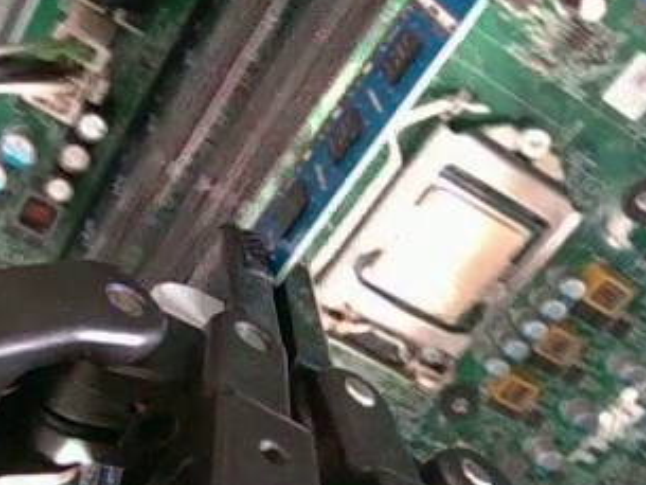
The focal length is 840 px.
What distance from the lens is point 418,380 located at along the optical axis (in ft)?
0.802

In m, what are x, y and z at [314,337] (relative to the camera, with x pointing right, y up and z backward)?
(-0.002, -0.016, -0.143)

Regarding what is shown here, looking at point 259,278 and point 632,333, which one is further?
point 632,333

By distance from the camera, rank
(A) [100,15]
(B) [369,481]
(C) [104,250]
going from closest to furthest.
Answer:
(B) [369,481]
(A) [100,15]
(C) [104,250]

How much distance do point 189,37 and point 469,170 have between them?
0.075 meters

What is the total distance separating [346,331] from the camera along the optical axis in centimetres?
23.5

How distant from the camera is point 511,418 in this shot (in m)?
0.258

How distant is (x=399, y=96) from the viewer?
16.0 cm

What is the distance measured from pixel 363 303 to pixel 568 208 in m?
0.056

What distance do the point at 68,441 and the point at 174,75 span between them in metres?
0.107

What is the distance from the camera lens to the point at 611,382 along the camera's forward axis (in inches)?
10.15

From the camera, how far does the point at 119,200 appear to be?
0.198m

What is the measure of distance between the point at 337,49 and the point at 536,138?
55 mm

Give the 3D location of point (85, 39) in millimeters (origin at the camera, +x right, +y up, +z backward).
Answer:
(-49, 42, -173)

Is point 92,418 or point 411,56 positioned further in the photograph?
point 411,56

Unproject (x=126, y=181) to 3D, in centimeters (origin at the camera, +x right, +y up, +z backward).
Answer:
(-4.7, 1.5, -19.7)

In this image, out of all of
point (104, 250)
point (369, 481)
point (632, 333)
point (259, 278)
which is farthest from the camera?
point (632, 333)

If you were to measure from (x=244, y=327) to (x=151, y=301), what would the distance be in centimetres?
1.8

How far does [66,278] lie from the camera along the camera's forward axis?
11.1cm

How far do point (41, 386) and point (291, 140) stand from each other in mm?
114

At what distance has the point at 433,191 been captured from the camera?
21.7 cm

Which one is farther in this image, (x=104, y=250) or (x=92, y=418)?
(x=104, y=250)

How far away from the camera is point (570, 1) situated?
0.676 ft
